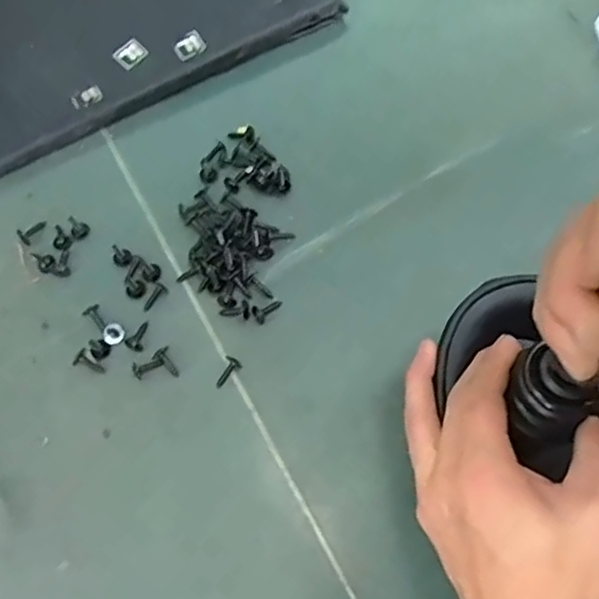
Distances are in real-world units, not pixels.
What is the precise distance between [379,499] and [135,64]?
1.193ft

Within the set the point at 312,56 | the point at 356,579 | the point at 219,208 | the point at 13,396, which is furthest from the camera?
the point at 312,56

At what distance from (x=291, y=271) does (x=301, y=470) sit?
133 millimetres

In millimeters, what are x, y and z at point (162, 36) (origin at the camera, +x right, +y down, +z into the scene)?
(-106, -203, 487)

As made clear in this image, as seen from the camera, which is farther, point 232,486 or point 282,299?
point 282,299

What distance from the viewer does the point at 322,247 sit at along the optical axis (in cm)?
44.5

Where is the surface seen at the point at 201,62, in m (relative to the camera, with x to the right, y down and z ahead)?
(-0.075, -0.183, 0.487)

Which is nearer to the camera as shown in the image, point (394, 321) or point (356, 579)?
point (356, 579)

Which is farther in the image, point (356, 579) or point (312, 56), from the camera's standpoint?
point (312, 56)

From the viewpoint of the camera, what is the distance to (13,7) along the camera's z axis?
490 millimetres

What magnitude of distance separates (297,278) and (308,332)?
0.039m

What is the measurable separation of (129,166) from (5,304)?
0.435 ft

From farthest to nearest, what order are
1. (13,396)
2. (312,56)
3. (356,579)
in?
(312,56) > (13,396) > (356,579)

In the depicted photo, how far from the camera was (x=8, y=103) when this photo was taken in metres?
0.474

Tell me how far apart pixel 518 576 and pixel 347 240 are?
0.246 metres

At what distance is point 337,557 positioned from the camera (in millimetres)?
369

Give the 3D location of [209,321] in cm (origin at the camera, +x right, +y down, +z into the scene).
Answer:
(-6.0, 1.5, 42.5)

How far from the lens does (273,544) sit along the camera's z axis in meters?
0.377

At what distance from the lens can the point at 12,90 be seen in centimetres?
47.6

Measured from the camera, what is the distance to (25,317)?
0.429 metres

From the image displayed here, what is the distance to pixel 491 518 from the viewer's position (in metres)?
0.277

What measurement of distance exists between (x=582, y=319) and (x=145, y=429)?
0.913 ft

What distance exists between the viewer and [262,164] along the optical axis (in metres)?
0.464
